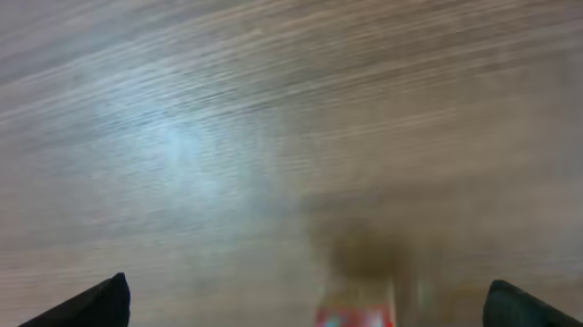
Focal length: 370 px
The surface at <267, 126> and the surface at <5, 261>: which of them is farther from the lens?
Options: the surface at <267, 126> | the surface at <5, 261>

the surface at <5, 261>

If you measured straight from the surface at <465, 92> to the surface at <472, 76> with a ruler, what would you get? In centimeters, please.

0.7 cm

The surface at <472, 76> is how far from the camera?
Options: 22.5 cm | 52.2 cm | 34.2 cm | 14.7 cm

14.7 cm

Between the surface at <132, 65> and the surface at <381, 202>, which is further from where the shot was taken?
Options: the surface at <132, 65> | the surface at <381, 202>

the surface at <132, 65>

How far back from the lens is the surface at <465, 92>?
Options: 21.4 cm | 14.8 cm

14.8 cm

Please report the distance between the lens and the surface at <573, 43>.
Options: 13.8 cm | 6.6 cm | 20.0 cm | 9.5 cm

13.8 cm

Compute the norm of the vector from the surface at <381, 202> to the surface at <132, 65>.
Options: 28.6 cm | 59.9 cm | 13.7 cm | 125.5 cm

13.7 cm

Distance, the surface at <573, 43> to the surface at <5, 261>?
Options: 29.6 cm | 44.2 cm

29.6 cm

